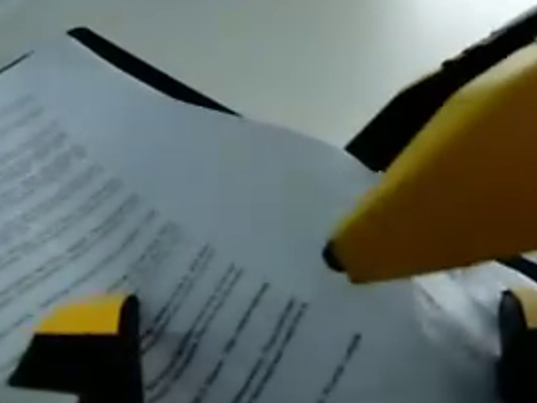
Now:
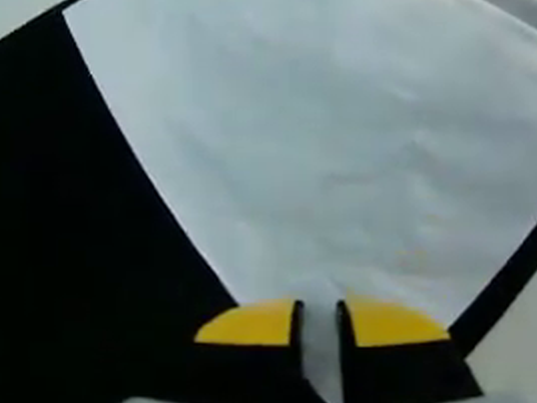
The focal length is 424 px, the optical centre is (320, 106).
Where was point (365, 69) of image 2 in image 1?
out of view
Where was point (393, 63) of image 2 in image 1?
out of view
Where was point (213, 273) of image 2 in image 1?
out of view
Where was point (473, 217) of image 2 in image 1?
out of view
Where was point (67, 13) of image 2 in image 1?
out of view
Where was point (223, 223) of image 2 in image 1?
out of view
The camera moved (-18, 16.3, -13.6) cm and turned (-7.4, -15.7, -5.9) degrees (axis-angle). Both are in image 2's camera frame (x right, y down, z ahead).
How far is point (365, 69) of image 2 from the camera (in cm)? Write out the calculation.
Match in image 1: out of view, so can't triangulate
Depth: about 18.9 cm
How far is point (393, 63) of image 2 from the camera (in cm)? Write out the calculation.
Match in image 1: out of view, so can't triangulate
Depth: about 19.0 cm
